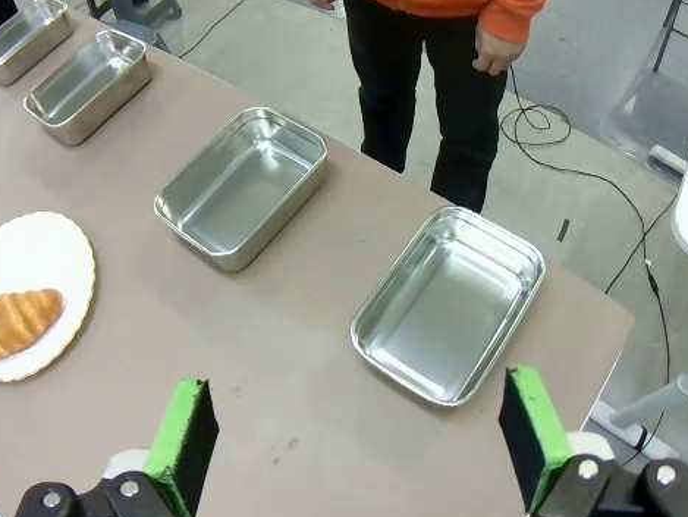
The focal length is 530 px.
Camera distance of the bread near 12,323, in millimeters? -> 501
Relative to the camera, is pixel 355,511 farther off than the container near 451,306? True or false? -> false
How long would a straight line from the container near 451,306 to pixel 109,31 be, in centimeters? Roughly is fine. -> 64
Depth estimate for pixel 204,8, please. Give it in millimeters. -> 2210
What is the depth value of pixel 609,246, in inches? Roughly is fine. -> 59
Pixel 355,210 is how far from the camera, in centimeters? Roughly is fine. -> 59
